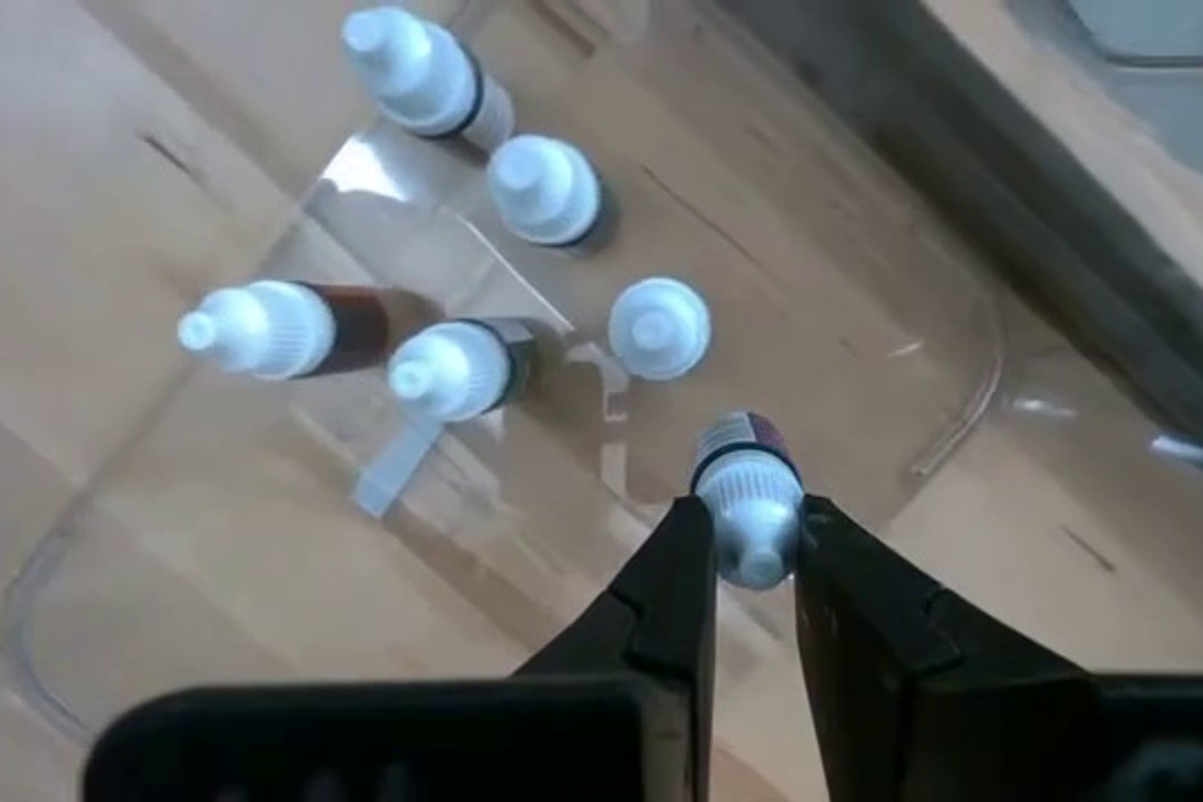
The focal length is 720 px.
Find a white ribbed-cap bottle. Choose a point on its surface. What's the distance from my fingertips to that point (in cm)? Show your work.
Where the fingertips would meet: pixel (759, 525), depth: about 10.9 cm
White ribbed-cap bottle: pixel (433, 87), depth: about 11.3 cm
Forward = object depth - fingertip depth = 11.3 - 10.9 = 0.4 cm
Right of the fingertips: about -5.1 cm
Down from the fingertips: about -6.8 cm
Straight-line distance = sqrt(forward^2 + right^2 + down^2) = sqrt(0.4^2 + (-5.1)^2 + (-6.8)^2) = 8.5 cm
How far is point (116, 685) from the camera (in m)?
0.177
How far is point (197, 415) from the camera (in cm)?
16.7
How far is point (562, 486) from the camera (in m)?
0.166
